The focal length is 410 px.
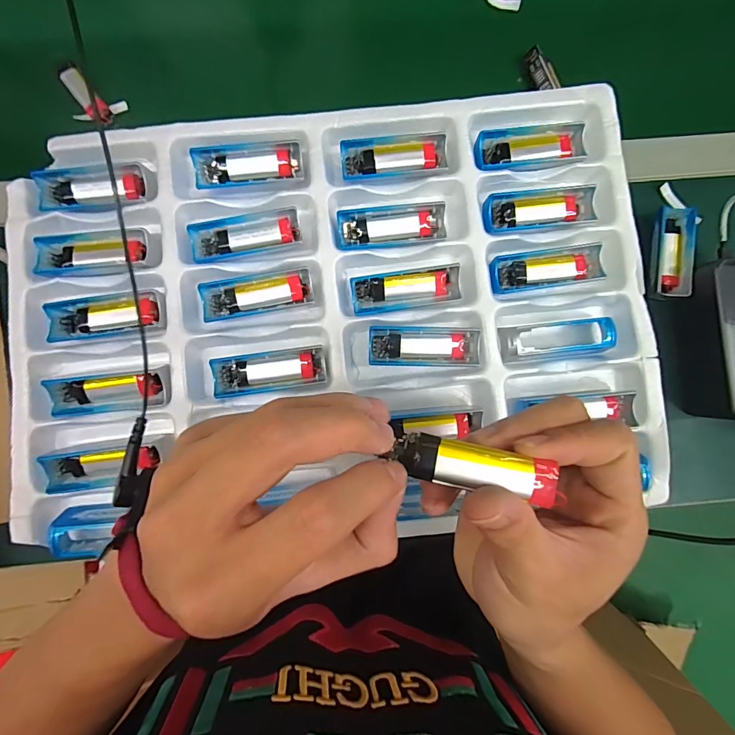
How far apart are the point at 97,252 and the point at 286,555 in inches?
11.33

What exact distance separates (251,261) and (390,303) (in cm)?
10.9

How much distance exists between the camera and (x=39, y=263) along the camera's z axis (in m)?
0.293

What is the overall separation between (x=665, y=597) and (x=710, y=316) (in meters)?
1.082

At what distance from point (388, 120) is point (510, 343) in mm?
191

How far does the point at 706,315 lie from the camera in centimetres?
33.6

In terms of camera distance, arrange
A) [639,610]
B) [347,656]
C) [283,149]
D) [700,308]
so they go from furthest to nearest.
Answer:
[639,610] → [700,308] → [283,149] → [347,656]

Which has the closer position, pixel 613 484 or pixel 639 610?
pixel 613 484

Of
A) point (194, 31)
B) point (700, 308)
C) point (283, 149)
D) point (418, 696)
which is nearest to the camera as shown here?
point (418, 696)

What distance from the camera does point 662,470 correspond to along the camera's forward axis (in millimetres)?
298

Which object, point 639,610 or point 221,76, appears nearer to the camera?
point 221,76

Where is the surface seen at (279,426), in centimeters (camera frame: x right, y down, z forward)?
(-2.6, 1.7, 12.3)

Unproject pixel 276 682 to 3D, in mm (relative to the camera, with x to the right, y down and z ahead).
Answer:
(-51, 176, 238)

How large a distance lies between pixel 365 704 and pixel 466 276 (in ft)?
0.912

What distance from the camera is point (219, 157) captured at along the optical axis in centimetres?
29.7

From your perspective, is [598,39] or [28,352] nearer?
[28,352]

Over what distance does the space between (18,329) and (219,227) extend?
0.159m

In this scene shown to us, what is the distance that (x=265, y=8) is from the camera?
84.6 centimetres

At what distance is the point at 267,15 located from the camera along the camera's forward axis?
0.857 meters

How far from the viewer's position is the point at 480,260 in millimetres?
300

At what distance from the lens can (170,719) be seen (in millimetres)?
222

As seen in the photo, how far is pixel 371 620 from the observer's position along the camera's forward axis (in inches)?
12.30

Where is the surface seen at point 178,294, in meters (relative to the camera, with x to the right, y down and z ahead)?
(-0.136, -0.053, 0.294)
